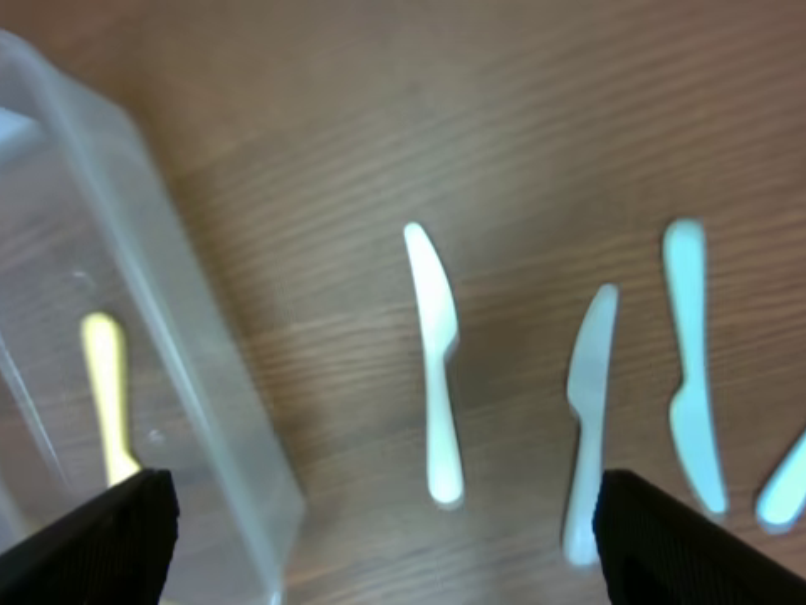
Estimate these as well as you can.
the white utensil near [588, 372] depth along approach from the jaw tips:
0.210 m
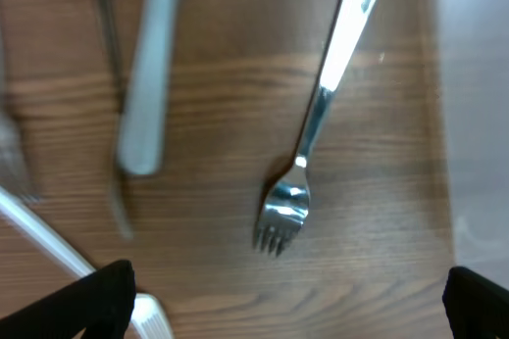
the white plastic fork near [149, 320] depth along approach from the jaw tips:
0.090 m
